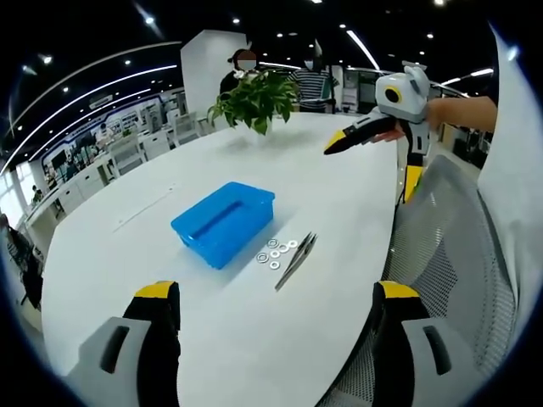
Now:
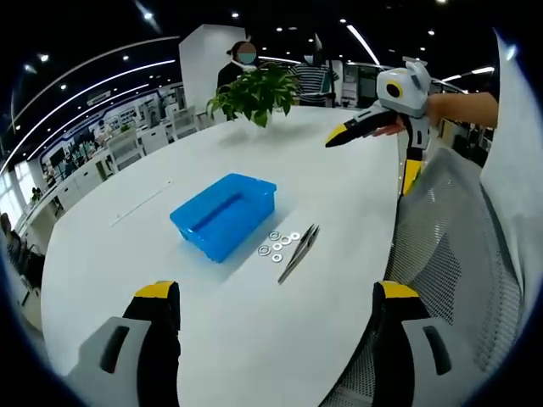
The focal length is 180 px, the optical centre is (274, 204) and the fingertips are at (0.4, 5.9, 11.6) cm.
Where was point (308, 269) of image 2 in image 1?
[305, 276]
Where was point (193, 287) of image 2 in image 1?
[193, 292]
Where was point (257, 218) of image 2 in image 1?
[256, 226]
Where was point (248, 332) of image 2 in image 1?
[246, 337]
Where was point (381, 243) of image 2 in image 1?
[377, 250]
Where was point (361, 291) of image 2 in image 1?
[357, 297]
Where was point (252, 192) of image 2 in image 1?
[251, 201]
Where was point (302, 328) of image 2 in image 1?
[298, 333]
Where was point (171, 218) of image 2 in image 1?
[172, 225]
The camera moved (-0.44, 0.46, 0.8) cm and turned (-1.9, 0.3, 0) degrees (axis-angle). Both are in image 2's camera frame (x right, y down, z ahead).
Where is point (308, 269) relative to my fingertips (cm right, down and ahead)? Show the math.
In image 1: (305, 276)
Lens distortion: small
Corrected for the turn = (305, 276) rotated by (1.9, -0.3, 0) degrees = (304, 269)
Parallax in x = 304 − 308 = -4 px, too small to triangulate
Depth by eye ≈ 23.5 cm
Right of the camera ≈ 4.6 cm
Down from the camera ≈ 9.0 cm
Offset = (right, down, depth) − fingertips = (4.6, 9.0, 23.5) − (0.4, 5.9, 11.6) = (4.2, 3.1, 11.9) cm
Is that point where the fingertips would close? no
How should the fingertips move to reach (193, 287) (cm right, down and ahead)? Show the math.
In image 1: (193, 292)
Lens distortion: too large to triangulate
Depth by eye ≈ 21.9 cm
Right of the camera ≈ -11.8 cm
Down from the camera ≈ 11.9 cm
Offset = (right, down, depth) − fingertips = (-11.8, 11.9, 21.9) − (0.4, 5.9, 11.6) = (-12.2, 6.0, 10.3) cm
Is that point where the fingertips would close? no
